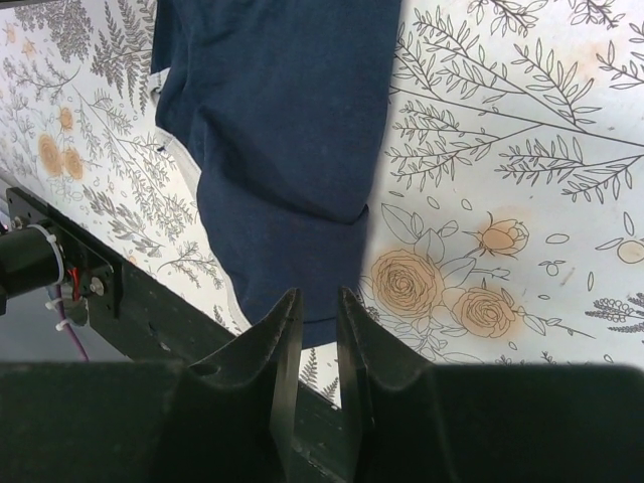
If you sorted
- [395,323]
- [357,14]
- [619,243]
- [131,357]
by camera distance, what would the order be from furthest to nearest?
[131,357]
[395,323]
[357,14]
[619,243]

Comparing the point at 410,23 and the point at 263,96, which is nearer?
the point at 410,23

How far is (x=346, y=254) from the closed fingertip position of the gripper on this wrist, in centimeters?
6.2

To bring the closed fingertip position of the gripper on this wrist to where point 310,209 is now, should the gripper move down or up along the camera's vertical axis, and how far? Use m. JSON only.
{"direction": "up", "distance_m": 0.037}

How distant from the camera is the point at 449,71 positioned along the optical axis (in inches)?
6.58

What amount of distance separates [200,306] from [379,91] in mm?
216

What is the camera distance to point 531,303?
0.178 m

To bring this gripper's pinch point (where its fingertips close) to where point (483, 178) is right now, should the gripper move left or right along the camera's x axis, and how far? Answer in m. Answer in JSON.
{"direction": "right", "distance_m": 0.072}

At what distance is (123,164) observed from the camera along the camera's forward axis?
1.024 feet

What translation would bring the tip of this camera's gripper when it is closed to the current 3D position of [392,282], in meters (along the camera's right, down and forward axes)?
(0.039, 0.000, 0.064)

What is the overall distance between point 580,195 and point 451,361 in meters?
0.103

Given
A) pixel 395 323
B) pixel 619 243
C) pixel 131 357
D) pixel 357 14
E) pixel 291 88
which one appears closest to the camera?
pixel 619 243

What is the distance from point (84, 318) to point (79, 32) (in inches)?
11.66

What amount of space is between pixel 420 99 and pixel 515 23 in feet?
0.147

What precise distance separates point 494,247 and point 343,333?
10.8cm

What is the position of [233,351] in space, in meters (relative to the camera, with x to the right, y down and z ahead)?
(-0.019, 0.023, 0.087)

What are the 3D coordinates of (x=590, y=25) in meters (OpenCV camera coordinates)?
(0.095, -0.078, 0.139)

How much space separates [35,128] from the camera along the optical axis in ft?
1.215

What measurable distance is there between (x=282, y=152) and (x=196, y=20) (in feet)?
0.273

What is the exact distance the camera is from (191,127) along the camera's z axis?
9.08 inches

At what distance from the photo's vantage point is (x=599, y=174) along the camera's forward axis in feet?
0.492

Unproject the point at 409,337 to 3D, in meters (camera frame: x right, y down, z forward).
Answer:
(0.048, 0.051, 0.218)

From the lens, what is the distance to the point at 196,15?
20.8 cm

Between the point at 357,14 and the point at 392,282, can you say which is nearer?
the point at 357,14

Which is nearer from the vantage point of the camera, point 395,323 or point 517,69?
point 517,69

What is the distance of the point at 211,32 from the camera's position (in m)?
0.207

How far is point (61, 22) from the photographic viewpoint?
30.0 centimetres
